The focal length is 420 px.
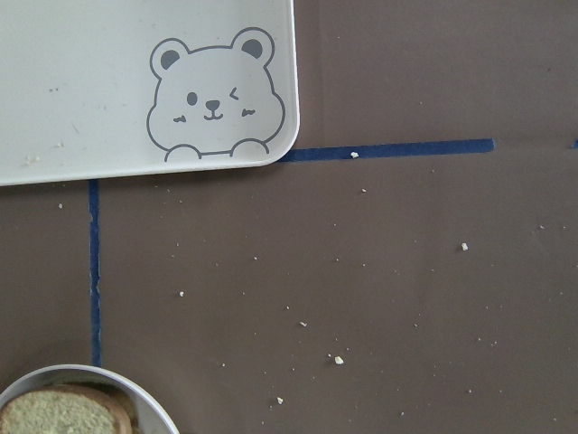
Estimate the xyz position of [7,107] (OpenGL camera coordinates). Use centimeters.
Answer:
(-25.2, 9.7, -37.1)

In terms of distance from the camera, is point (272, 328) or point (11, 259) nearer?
point (272, 328)

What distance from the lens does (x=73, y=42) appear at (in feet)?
1.18

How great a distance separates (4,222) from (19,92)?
117mm

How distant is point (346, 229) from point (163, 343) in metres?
0.18

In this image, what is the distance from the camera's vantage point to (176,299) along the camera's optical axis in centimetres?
34.7

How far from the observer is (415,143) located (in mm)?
314

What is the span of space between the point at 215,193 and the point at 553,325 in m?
0.27

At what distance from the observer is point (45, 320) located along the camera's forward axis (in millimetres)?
368

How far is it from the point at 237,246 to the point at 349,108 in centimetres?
14.0

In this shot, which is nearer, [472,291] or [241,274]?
[472,291]

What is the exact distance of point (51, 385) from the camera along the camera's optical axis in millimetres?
332

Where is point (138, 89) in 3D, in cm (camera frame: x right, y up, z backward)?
(-12.7, 10.6, -34.9)

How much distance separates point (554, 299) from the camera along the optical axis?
29.8cm

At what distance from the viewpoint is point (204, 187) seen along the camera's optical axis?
0.34 meters

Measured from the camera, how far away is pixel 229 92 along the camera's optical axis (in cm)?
33.6

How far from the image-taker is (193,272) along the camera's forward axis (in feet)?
1.13

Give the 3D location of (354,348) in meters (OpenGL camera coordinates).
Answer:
(0.050, -0.103, -0.322)

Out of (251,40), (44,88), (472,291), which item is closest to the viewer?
(472,291)

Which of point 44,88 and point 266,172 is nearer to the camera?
point 266,172

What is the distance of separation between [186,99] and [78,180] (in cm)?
11.9

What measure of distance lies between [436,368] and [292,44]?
0.27m

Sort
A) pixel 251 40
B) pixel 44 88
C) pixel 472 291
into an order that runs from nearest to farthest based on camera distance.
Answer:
1. pixel 472 291
2. pixel 251 40
3. pixel 44 88
